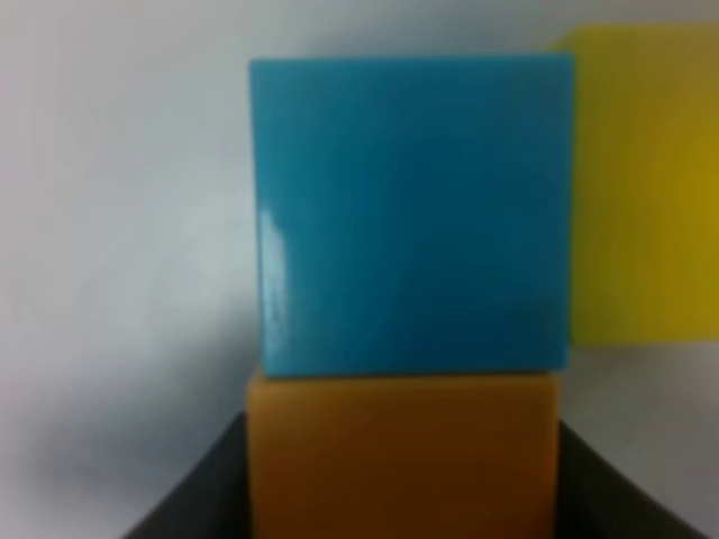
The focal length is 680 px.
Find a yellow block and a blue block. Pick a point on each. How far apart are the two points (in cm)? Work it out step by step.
Yellow block: at (646, 181), depth ≈ 10.1 cm
Blue block: at (410, 213), depth ≈ 9.1 cm
Offset across the image ≈ 3.6 cm
Depth offset = 10.1 - 9.1 = 1.0 cm
Total distance = sqrt(offset across the image^2 + depth offset^2) = sqrt(3.6^2 + 1.0^2) = 3.7 cm
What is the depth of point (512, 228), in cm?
9.2
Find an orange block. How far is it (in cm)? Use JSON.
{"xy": [402, 472], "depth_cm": 9.7}
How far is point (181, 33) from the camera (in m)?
0.126
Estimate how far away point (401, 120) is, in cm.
8.9
